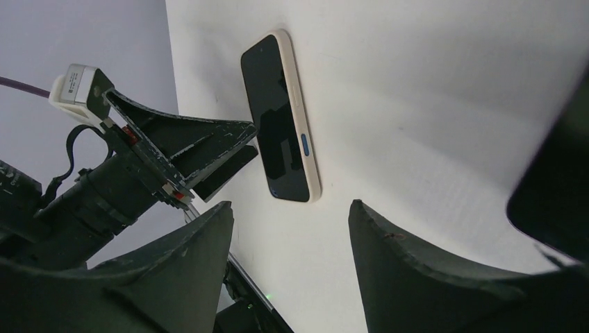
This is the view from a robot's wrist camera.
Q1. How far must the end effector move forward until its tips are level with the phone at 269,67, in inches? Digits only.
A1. 6.2

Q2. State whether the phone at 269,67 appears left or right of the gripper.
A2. left

